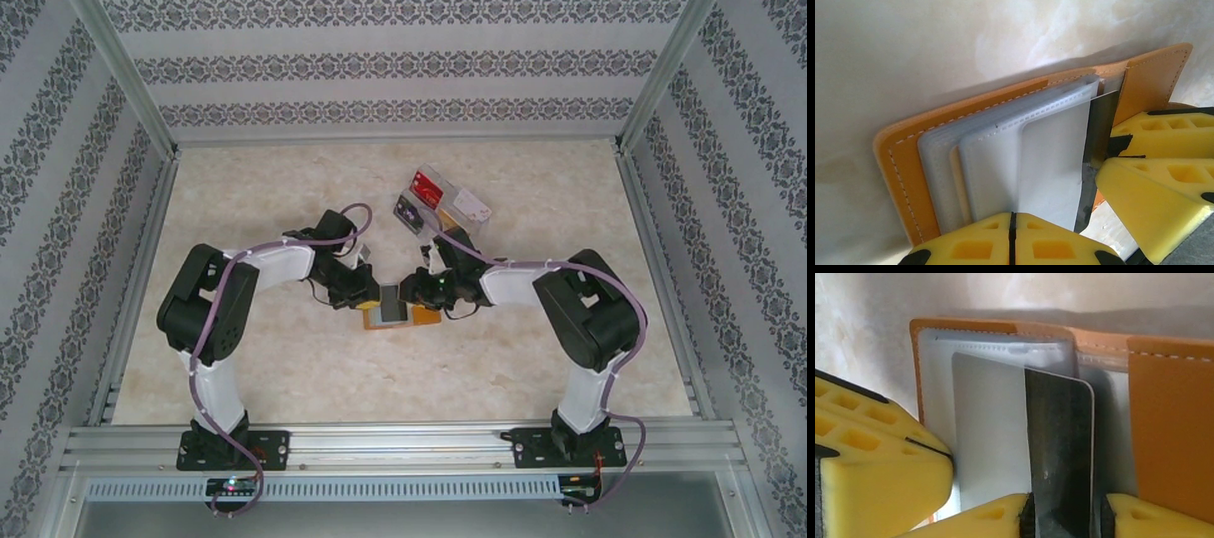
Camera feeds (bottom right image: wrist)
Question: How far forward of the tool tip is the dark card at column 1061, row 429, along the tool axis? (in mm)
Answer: 7 millimetres.

